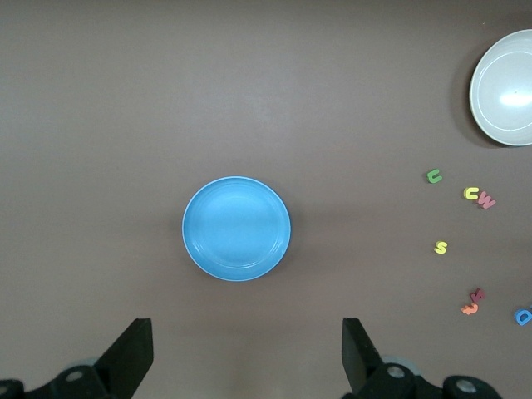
How much lateral travel brings the tool tip in line with the blue plate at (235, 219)? Reply in plain English.

About 2.1 inches to the left.

Still short of the blue plate after the jaws advance 10 inches straight ahead? Answer yes or no.

yes

